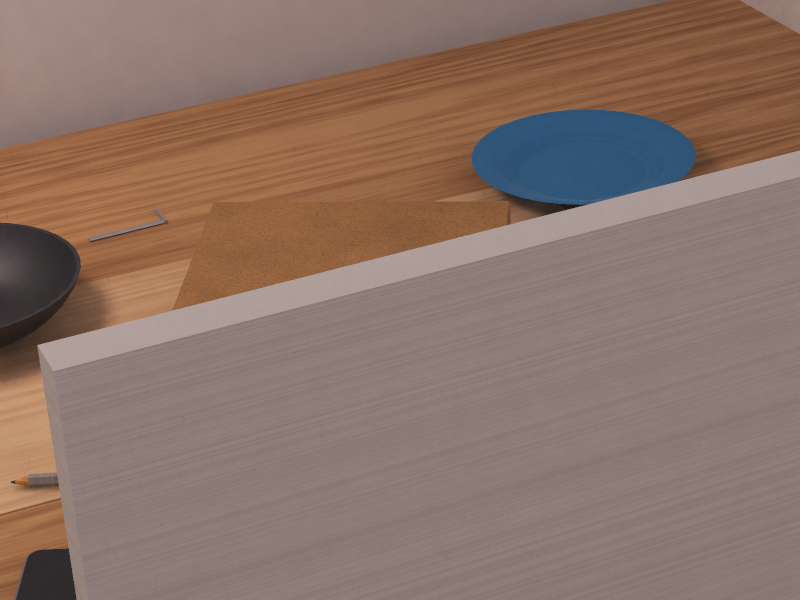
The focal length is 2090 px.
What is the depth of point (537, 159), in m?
1.681
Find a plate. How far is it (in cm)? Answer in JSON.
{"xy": [582, 156], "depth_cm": 168.2}
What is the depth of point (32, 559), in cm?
122.7
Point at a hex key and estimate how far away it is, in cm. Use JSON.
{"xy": [132, 229], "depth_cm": 161.3}
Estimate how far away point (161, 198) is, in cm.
166.4
